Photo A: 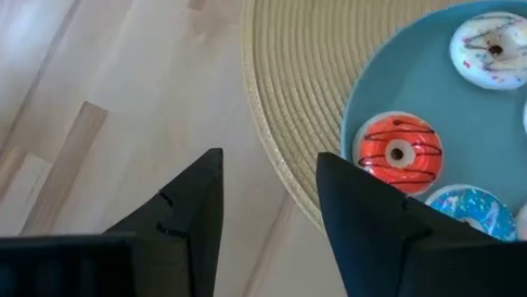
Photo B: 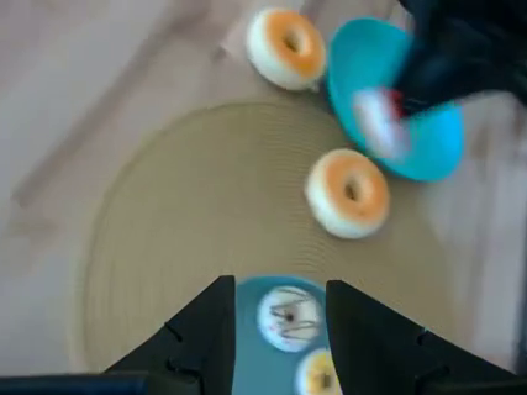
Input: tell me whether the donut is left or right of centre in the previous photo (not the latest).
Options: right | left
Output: right
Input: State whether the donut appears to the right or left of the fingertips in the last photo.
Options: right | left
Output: right
